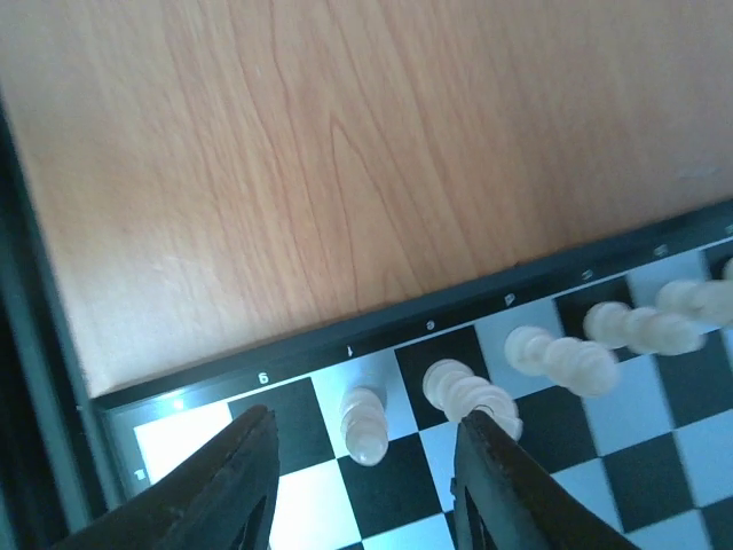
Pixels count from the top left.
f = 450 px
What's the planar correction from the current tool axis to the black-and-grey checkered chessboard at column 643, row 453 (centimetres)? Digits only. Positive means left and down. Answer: [-10.4, 6.4]
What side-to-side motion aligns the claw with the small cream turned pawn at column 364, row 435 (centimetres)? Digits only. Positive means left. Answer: 0.2
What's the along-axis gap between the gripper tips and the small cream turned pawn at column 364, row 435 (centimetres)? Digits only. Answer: 2.1
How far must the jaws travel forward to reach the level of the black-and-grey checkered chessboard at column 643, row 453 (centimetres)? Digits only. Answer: 5.4
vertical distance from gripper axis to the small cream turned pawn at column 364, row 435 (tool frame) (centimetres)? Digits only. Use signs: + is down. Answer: 2.2
